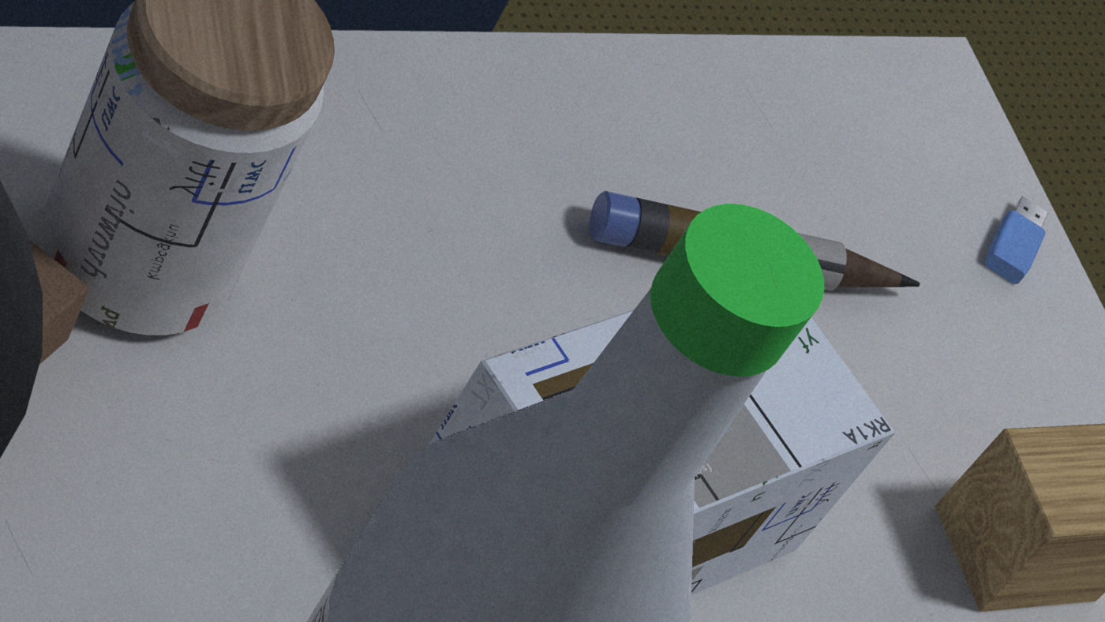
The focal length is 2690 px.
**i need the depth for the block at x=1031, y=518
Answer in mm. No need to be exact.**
about 882 mm

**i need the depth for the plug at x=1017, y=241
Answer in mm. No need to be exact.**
about 1017 mm

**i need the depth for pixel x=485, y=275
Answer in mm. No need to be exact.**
about 914 mm

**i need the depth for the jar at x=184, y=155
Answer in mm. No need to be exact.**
about 772 mm

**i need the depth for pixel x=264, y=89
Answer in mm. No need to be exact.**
about 762 mm

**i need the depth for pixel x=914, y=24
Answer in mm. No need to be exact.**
about 2246 mm

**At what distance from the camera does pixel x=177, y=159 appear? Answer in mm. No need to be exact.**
about 774 mm

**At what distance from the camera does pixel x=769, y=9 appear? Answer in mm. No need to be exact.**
about 2186 mm

